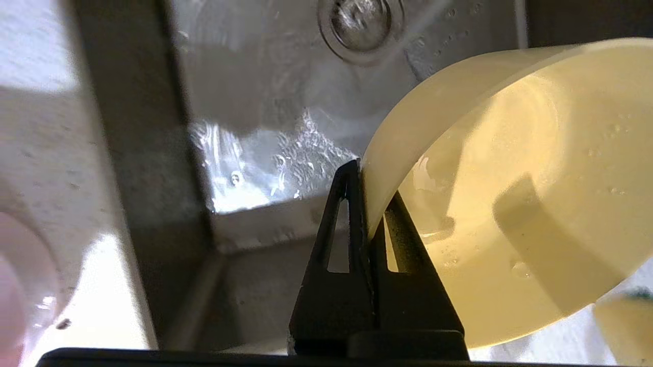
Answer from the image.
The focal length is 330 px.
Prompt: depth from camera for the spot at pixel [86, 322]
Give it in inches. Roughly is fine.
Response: 8 in.

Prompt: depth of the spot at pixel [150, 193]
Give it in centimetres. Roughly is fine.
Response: 26 cm.

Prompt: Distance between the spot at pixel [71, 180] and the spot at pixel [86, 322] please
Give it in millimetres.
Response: 87 mm.

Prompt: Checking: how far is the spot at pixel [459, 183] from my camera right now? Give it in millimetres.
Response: 166 mm.

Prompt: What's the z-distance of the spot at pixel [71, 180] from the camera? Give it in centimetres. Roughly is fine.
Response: 19 cm.

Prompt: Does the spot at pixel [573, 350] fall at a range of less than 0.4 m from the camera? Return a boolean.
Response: True

